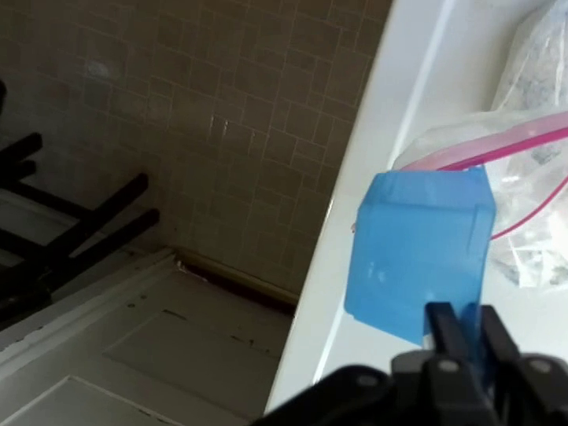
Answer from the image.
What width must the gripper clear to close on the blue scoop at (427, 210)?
3.8 centimetres
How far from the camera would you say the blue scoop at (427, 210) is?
16.4 centimetres
